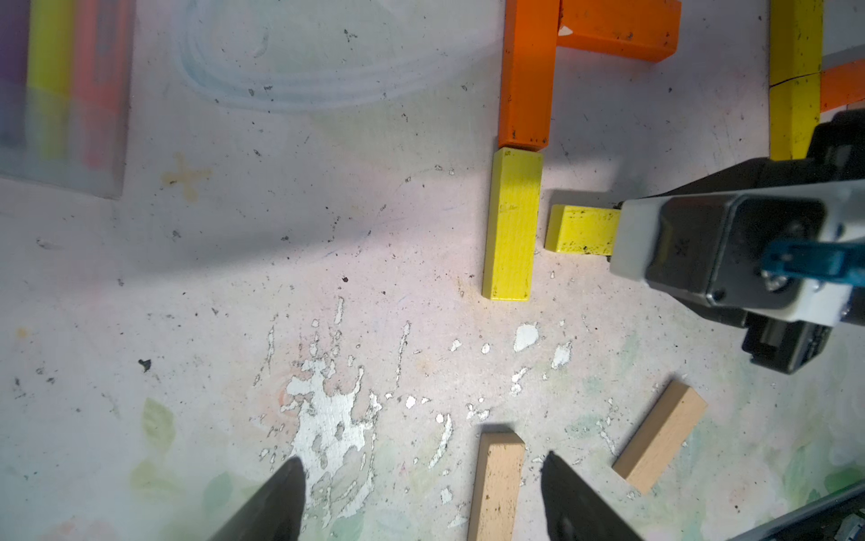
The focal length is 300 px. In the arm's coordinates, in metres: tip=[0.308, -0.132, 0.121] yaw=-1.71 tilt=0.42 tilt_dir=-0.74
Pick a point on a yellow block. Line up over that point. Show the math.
Yellow block: pixel (518, 166)
Going straight down, the gripper lands at: (384, 347)
Gap right in the picture: about 0.083 m
Gap up in the picture: about 0.108 m
Picture right, in the arm's axes = (cos(yaw), sin(yaw)) = (cos(-1.71), sin(-1.71)) = (-0.139, -0.990)
Picture up, in the arm's axes = (-sin(yaw), cos(yaw)) = (0.990, -0.139)
Move = gap right * picture right + gap up * picture up = 0.083 * (-0.139, -0.990) + 0.108 * (0.990, -0.139) = (0.095, -0.097) m
New position = tip + move = (0.308, -0.132) + (0.095, -0.097) = (0.403, -0.229) m
Distance to move = sqrt(0.095^2 + (-0.097)^2) = 0.136 m
Already lined up (within 0.02 m)? 0.136 >= 0.02, so no
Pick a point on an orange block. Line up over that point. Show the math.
Orange block: pixel (632, 29)
Going straight down, the gripper lands at: (384, 347)
Gap right in the picture: about 0.159 m
Gap up in the picture: about 0.190 m
Picture right, in the arm's axes = (cos(yaw), sin(yaw)) = (cos(-1.71), sin(-1.71)) = (-0.139, -0.990)
Picture up, in the arm's axes = (-sin(yaw), cos(yaw)) = (0.990, -0.139)
Move = gap right * picture right + gap up * picture up = 0.159 * (-0.139, -0.990) + 0.190 * (0.990, -0.139) = (0.166, -0.184) m
New position = tip + move = (0.308, -0.132) + (0.166, -0.184) = (0.474, -0.316) m
Distance to move = sqrt(0.166^2 + (-0.184)^2) = 0.248 m
Already lined up (within 0.02 m)? 0.248 >= 0.02, so no
